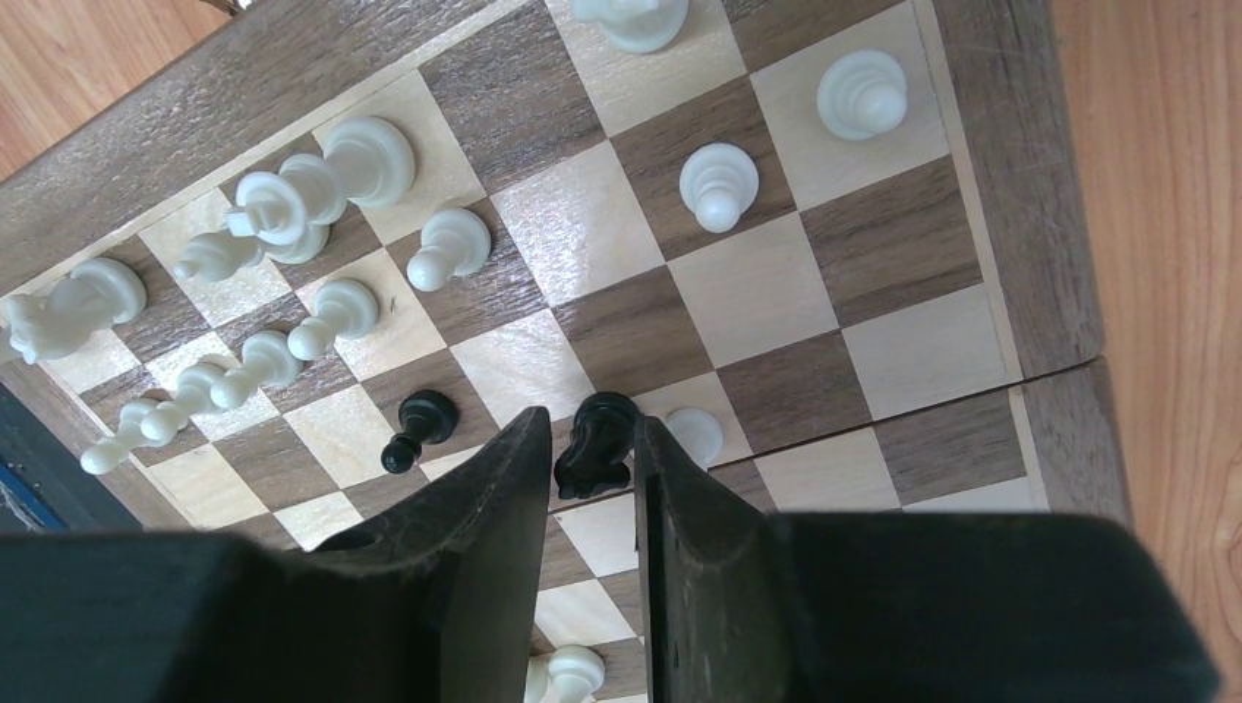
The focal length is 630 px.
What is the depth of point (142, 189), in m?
0.15
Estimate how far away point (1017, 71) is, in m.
0.12
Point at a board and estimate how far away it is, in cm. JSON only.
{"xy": [873, 325], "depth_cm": 14.2}
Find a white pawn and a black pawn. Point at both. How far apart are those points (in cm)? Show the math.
White pawn: pixel (347, 308), depth ≈ 15.3 cm
Black pawn: pixel (428, 416), depth ≈ 16.7 cm
Gap across the image ≈ 3.2 cm
Depth gap = 16.7 - 15.3 = 1.4 cm
Total distance = √(gap across the image² + depth gap²) = √(3.2² + 1.4²) = 3.5 cm
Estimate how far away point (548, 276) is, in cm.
14.9
